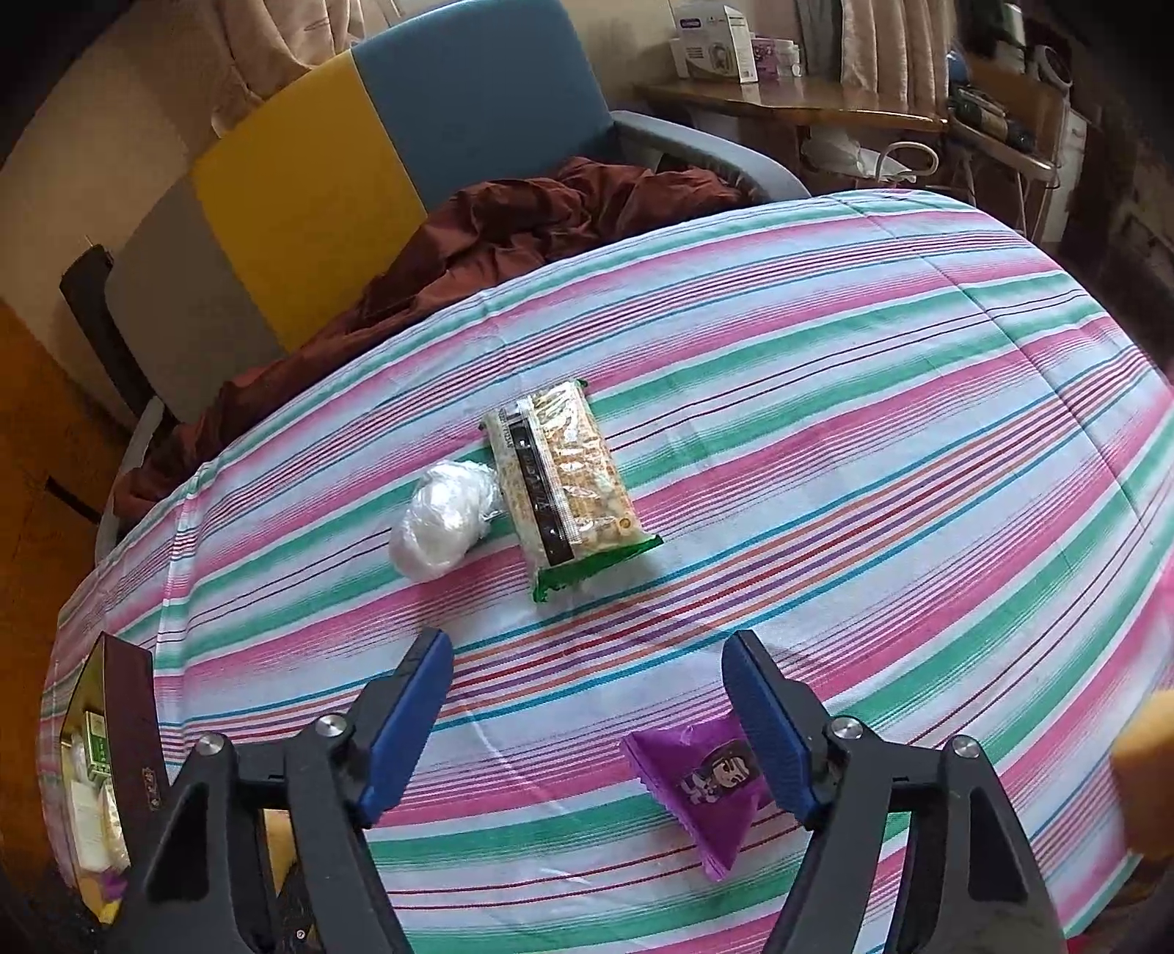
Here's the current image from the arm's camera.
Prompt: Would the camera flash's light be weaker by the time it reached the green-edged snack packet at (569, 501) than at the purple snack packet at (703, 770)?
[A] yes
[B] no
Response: [A] yes

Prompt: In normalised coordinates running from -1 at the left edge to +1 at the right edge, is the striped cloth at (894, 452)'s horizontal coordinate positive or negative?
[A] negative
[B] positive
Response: [B] positive

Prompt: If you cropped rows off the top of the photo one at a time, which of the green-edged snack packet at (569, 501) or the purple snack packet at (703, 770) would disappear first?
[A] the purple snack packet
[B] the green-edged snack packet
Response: [B] the green-edged snack packet

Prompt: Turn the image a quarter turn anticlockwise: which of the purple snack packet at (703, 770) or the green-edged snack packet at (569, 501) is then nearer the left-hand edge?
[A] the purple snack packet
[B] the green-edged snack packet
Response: [B] the green-edged snack packet

